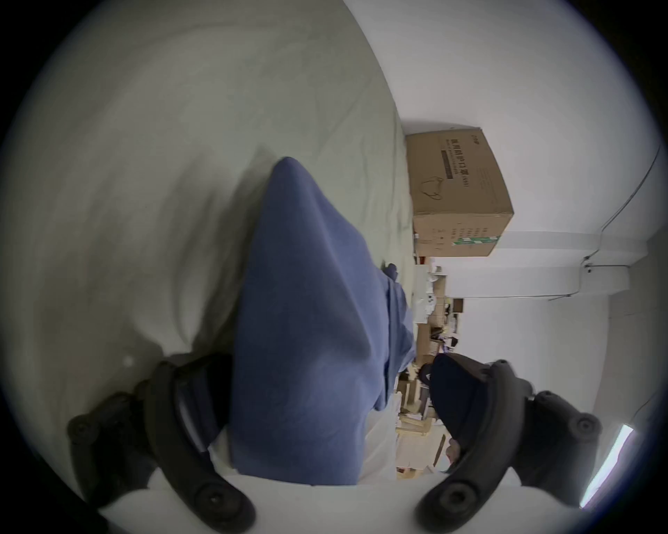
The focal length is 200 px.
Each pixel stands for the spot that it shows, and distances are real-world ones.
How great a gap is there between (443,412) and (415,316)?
0.82 meters

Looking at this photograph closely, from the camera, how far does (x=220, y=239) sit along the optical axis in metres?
0.07

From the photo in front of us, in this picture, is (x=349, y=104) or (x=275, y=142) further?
(x=349, y=104)

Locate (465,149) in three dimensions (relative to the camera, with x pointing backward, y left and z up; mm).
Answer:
(-780, -701, 633)

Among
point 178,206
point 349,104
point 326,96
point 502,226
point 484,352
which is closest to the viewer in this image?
point 178,206

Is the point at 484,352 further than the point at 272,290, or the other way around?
the point at 484,352

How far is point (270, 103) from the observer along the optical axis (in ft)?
0.28

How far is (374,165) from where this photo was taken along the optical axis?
0.27m

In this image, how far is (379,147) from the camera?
0.32m

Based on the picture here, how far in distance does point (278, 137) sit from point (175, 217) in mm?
76

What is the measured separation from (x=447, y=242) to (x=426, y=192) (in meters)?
0.34

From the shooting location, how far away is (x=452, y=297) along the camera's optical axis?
2.70 m

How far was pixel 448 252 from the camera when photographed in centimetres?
110.7

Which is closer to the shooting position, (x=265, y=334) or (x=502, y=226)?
(x=265, y=334)

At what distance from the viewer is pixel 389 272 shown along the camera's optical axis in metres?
0.30

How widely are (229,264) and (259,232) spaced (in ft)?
0.06

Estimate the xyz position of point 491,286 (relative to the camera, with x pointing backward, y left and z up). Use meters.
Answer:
(-2.451, -2.451, -0.292)

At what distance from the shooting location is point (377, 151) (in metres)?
0.30

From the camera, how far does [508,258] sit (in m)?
2.27

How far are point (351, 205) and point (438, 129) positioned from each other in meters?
1.19

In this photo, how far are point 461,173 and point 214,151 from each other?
1.06 meters

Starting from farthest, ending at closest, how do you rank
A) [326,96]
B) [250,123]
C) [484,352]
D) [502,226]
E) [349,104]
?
[484,352] > [502,226] > [349,104] > [326,96] > [250,123]

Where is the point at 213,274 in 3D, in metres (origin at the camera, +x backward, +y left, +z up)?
(-0.068, 0.047, -0.002)
